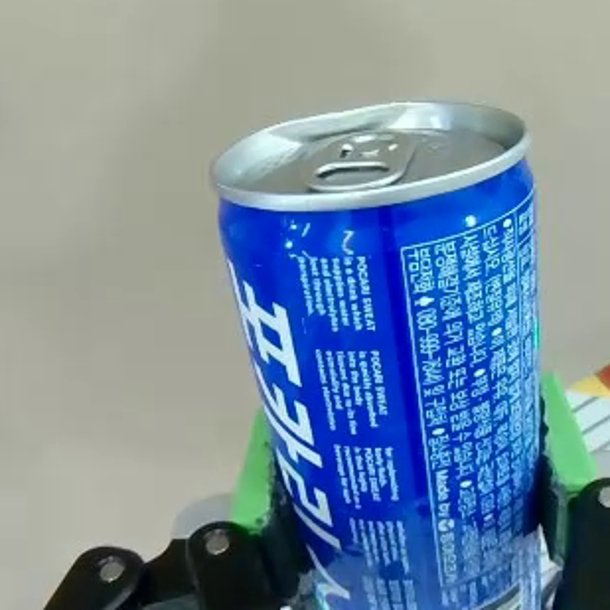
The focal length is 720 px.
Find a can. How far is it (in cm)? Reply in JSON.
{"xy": [381, 222], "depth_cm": 9.9}
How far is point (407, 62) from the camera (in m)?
0.384
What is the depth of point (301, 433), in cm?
11.3
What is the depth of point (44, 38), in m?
0.333
